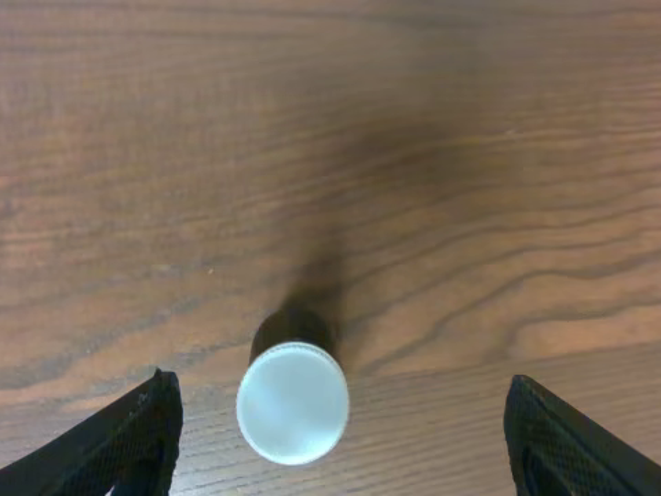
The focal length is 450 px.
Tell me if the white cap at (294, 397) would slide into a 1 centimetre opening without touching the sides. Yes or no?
No.

